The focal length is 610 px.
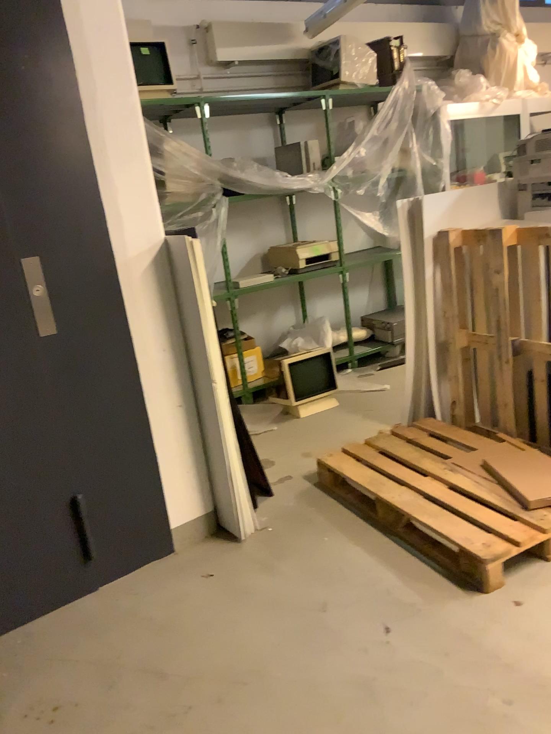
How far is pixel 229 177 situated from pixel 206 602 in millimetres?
2802

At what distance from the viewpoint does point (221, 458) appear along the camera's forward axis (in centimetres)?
276

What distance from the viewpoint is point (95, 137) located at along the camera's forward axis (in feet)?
7.70

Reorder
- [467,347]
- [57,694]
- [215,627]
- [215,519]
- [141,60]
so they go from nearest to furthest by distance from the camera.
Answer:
[57,694], [215,627], [215,519], [467,347], [141,60]

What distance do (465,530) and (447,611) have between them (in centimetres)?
35

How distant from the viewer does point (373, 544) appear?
8.65ft

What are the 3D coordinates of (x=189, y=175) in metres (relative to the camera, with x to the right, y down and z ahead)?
(-0.56, -1.21, 4.02)

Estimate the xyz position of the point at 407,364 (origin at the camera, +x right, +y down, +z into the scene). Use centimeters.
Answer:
(79, 3, 360)

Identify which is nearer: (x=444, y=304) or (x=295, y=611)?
(x=295, y=611)

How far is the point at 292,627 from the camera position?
87.3 inches

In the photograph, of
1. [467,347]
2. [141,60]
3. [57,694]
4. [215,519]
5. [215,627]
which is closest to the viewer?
[57,694]

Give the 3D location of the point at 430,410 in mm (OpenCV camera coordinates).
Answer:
(928, 304, 3623)

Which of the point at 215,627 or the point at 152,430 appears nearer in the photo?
the point at 215,627

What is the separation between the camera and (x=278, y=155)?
15.3 feet

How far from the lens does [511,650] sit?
195cm

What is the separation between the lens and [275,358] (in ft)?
15.2

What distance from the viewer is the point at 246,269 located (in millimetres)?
4777

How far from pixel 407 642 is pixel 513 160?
2609 mm

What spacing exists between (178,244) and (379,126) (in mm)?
2906

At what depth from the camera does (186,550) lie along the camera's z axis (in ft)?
9.16

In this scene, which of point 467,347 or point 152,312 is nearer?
point 152,312

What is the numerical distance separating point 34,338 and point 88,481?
643 millimetres

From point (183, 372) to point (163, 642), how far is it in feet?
3.56
